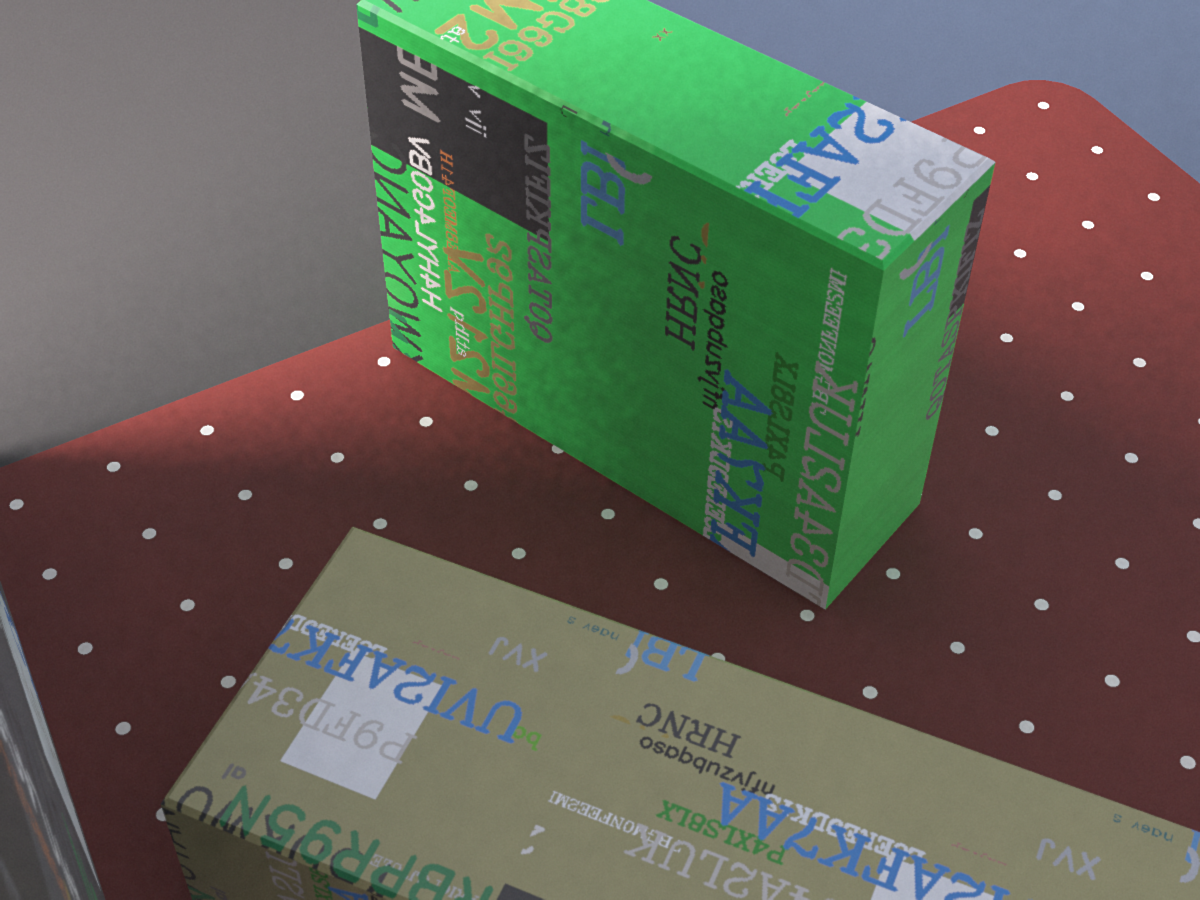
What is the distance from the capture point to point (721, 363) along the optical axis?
264 mm

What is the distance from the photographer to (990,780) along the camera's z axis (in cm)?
22.4

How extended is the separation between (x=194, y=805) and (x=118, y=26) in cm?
22.5

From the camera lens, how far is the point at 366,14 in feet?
0.882

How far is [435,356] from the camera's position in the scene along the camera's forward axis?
315 millimetres

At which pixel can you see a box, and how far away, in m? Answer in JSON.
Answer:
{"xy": [675, 263], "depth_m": 0.257}

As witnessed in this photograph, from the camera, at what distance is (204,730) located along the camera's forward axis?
0.269m

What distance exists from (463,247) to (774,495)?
0.212 ft

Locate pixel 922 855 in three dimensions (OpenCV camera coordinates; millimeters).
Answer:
(39, 49, 216)

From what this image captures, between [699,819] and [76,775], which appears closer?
[699,819]

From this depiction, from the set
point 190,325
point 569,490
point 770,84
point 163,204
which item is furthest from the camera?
point 163,204

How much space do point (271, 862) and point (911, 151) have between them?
0.127 m

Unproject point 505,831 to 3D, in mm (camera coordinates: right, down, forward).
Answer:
(-12, 47, 218)

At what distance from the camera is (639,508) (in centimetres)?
29.9

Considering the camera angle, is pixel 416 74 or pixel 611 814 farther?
pixel 416 74

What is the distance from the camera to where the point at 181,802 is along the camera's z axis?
0.220m

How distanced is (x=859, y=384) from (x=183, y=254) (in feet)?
0.498

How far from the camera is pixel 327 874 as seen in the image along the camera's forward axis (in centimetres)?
21.5
